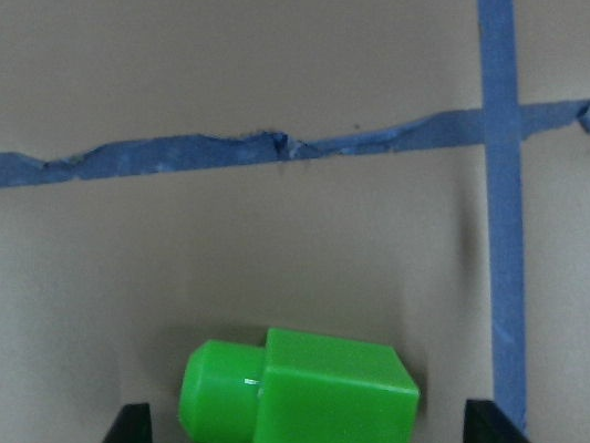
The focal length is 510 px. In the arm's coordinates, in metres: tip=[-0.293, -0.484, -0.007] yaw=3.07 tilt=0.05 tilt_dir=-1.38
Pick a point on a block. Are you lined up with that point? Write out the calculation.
Block: at (298, 416)
Going straight down, the gripper lands at: (304, 413)
Offset right in the image ≈ -0.003 m
Offset up in the image ≈ 0.015 m
Image right, in the arm's axes = (cos(yaw), sin(yaw)) = (cos(3.07), sin(3.07)) = (-0.997, 0.072)
Image up, in the arm's axes = (-sin(yaw), cos(yaw)) = (-0.072, -0.997)
Move = offset right × image right + offset up × image up = -0.003 × (-0.997, 0.072) + 0.015 × (-0.072, -0.997) = (0.002, -0.015) m
Goal = tip + move = (-0.293, -0.484) + (0.002, -0.015) = (-0.291, -0.499) m
Length of the move = √(0.002² + (-0.015)²) = 0.015 m
Lined up (within 0.02 m)? 0.015 < 0.02, so yes
